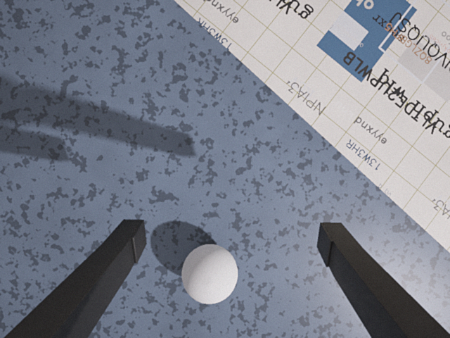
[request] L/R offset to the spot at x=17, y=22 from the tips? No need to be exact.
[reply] 18 cm left
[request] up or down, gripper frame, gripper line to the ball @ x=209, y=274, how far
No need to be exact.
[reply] 5 cm down
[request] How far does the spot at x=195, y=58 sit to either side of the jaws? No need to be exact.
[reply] 3 cm left
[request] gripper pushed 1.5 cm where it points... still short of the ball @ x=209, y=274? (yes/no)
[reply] yes
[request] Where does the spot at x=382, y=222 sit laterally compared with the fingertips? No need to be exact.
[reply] 13 cm right
